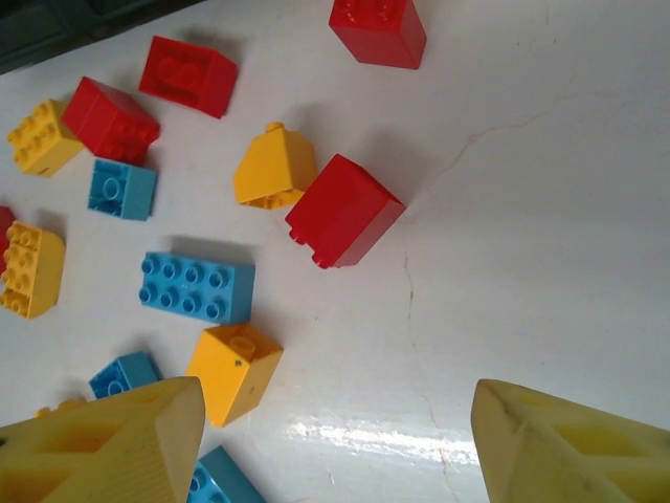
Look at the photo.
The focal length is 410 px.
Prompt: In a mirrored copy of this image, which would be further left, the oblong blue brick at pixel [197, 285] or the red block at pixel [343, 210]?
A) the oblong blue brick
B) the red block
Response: B

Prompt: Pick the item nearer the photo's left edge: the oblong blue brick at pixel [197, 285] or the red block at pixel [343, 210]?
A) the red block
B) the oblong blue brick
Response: B

